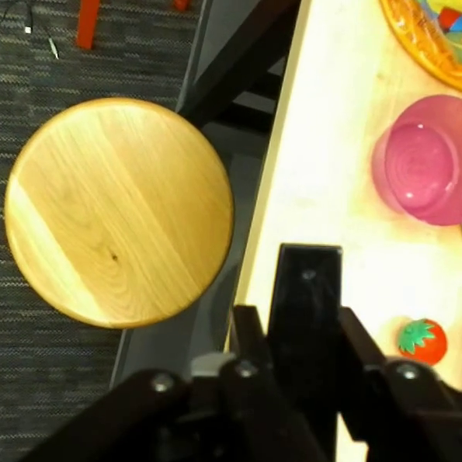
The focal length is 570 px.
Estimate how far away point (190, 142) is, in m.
0.857
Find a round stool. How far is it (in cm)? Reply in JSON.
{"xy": [117, 213], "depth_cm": 83.6}
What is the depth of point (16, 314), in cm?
148.9
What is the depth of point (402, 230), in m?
0.573
